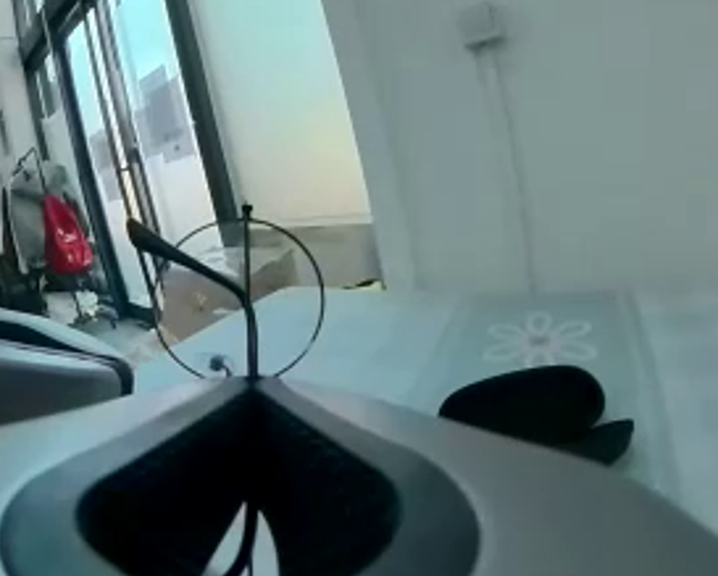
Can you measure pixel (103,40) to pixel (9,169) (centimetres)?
The distance is about 188.1 cm.

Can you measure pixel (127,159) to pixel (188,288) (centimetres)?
The distance is about 117.9 cm.

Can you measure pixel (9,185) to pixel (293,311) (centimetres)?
The distance is about 269.9 cm.

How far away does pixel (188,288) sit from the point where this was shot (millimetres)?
Approximately 1408 mm.

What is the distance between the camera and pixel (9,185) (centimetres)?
Approximately 204.1 cm.

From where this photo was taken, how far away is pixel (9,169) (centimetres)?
It's about 253.1 cm away.

